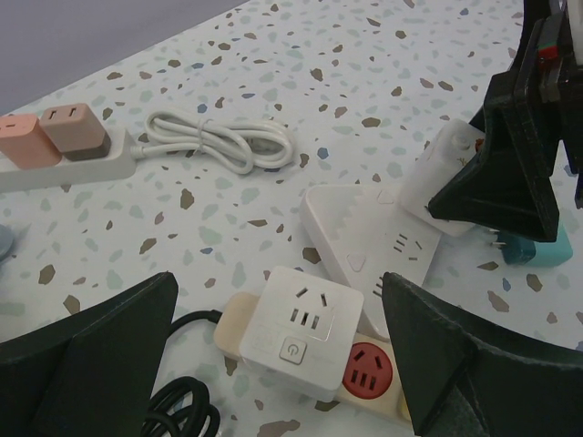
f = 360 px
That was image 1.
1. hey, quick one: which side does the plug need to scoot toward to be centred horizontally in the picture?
Right
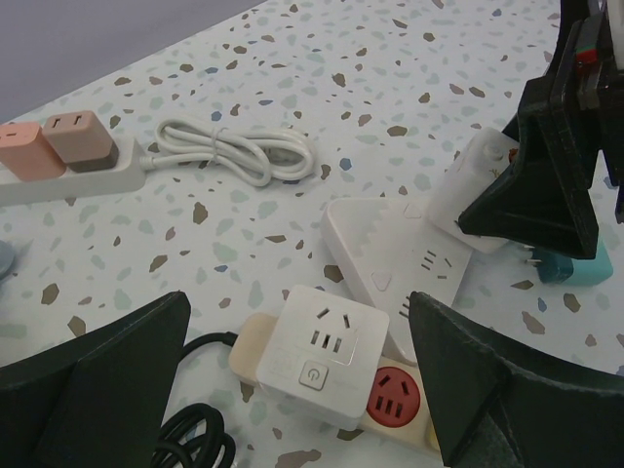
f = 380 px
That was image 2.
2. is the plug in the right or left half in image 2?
Left
